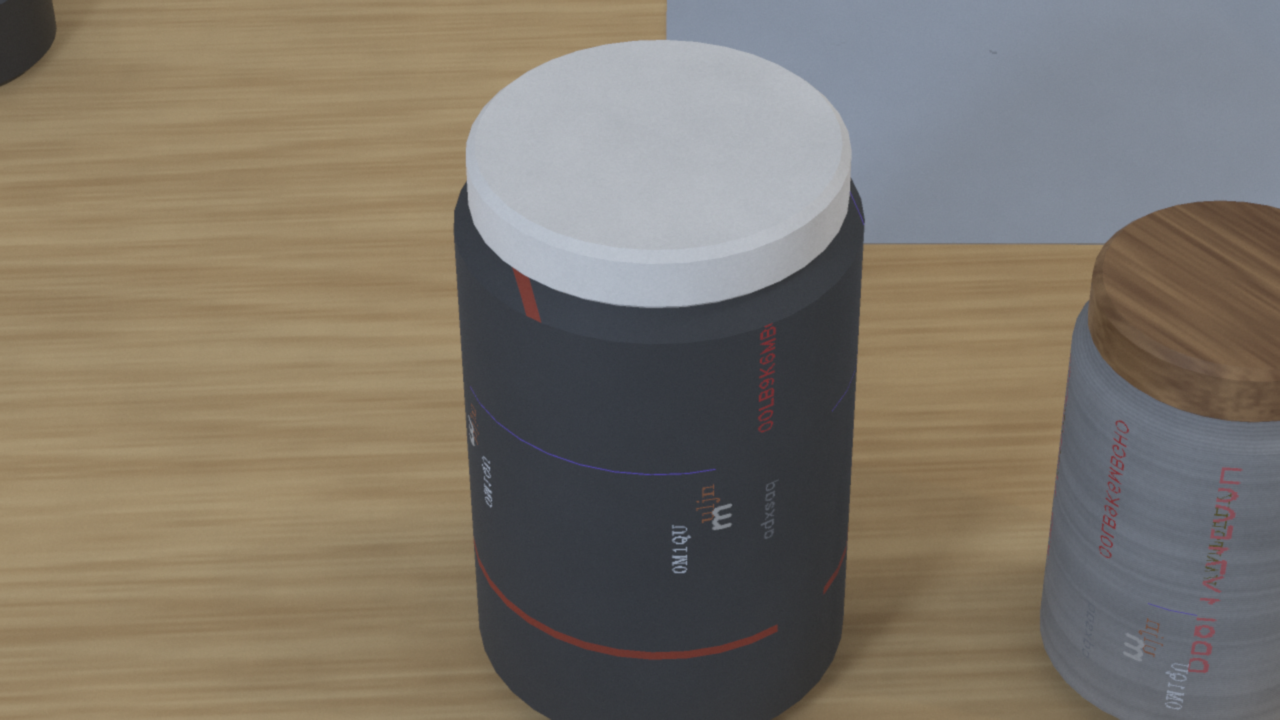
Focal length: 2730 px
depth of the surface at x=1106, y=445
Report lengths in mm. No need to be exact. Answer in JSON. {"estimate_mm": 602}
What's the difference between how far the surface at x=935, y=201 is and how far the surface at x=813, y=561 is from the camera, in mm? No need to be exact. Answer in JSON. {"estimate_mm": 190}
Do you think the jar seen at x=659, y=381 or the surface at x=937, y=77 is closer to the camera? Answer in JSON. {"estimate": "jar seen at x=659, y=381"}
